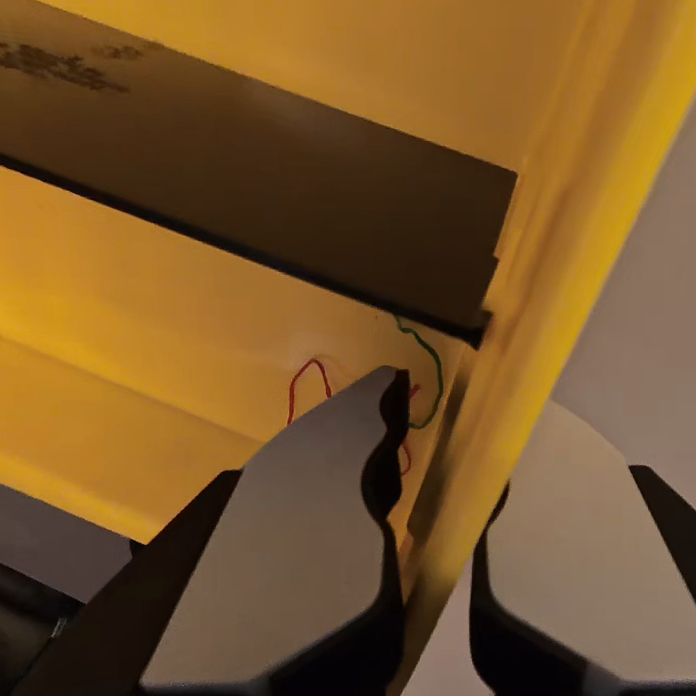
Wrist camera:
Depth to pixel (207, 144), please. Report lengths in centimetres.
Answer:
Roughly 12.0 centimetres.
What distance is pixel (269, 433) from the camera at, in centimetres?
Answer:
Depth: 21.3 centimetres.
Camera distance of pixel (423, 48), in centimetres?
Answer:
The camera is 13.6 centimetres from pixel (423, 48).
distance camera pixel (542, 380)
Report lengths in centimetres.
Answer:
6.6 centimetres.
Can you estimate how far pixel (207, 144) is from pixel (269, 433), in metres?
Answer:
I get 0.117 metres.
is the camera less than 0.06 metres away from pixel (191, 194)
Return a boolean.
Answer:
False
